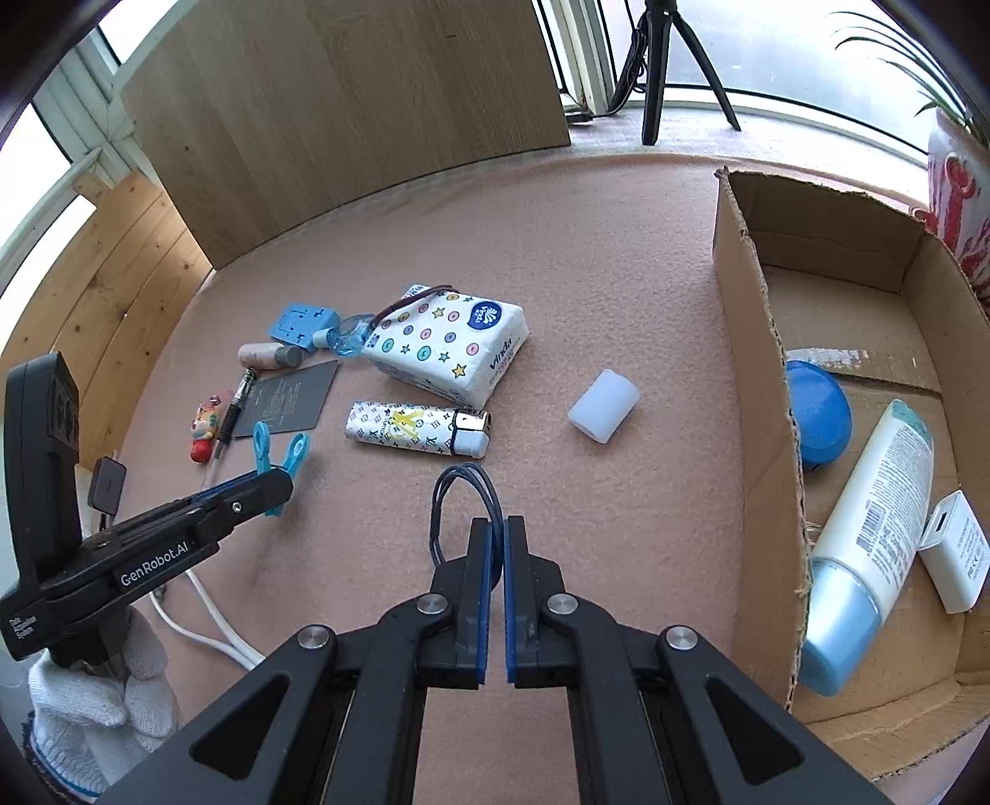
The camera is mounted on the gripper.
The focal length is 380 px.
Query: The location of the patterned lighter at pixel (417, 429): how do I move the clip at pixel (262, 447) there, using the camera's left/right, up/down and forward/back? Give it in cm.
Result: 8.2 right, 0.9 up, 1.3 forward
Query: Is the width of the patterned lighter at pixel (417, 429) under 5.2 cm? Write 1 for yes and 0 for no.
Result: 1
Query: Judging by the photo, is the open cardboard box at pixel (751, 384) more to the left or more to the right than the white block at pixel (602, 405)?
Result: right
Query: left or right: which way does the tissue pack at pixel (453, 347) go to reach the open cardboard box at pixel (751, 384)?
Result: right
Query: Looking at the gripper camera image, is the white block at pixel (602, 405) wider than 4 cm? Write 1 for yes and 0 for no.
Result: 0
